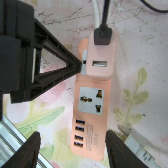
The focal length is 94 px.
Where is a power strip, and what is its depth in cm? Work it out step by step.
Position in the image: (90, 130)
Edges: (73, 114), (107, 117)
Size in the image = √((107 - 73)² + (117 - 114)²) = 34 px
True size ≈ 4.8 cm
Distance from the camera = focal length · true size / size in the image = 94 · 4.8 / 34 = 13.3 cm
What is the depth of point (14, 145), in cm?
21.0
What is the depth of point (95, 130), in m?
0.13
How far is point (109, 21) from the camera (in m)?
0.15
